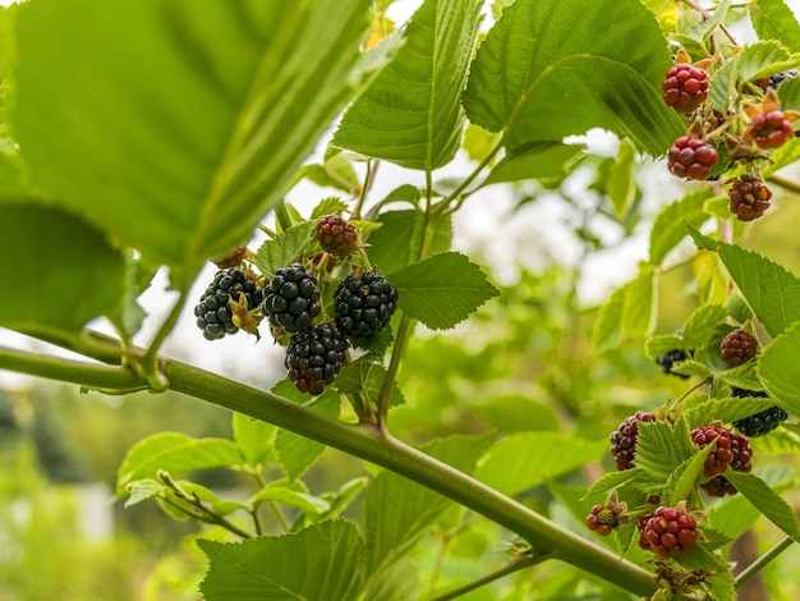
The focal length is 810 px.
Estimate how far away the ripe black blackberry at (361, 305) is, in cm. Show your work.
Edge pixels: (365, 270), (365, 339)
Real size ~ 3.0 cm
Size in pixels = 339 - 270 = 69 px
Distance = focal length * real size / size in pixels = 810 * 3.0 / 69 = 35.2 cm
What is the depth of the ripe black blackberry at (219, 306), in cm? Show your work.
Edge pixels: (252, 278), (203, 335)
Real size ~ 3.5 cm
Size in pixels = sqrt((252 - 203)**2 + (335 - 278)**2) = 75 px
Distance = focal length * real size / size in pixels = 810 * 3.5 / 75 = 37.8 cm
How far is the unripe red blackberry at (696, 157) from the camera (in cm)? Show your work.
Edge pixels: (666, 157), (719, 157)
Real size ~ 2.0 cm
Size in pixels = 719 - 666 = 53 px
Distance = focal length * real size / size in pixels = 810 * 2.0 / 53 = 30.6 cm
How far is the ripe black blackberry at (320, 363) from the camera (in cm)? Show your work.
Edge pixels: (316, 324), (316, 395)
Real size ~ 3.0 cm
Size in pixels = 395 - 324 = 71 px
Distance = focal length * real size / size in pixels = 810 * 3.0 / 71 = 34.2 cm
